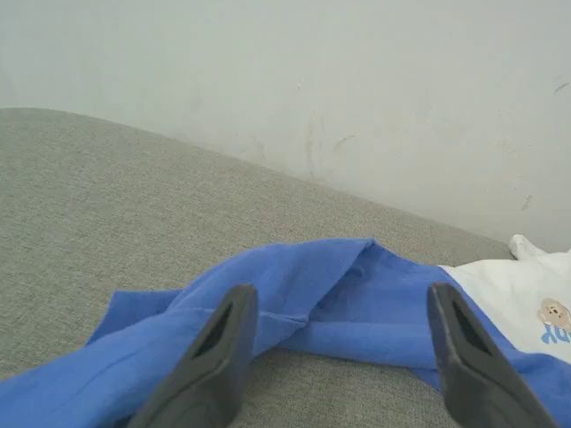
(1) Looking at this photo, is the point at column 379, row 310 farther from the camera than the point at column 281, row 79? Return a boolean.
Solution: false
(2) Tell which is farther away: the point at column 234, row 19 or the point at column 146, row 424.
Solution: Probably the point at column 234, row 19.
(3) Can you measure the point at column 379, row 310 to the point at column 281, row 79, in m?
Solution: About 0.341m, straight-line.
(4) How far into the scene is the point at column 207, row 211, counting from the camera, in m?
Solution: It's 0.319m away.
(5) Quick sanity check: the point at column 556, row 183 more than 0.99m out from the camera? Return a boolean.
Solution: false
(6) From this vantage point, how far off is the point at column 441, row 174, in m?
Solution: Somewhere near 0.494m.
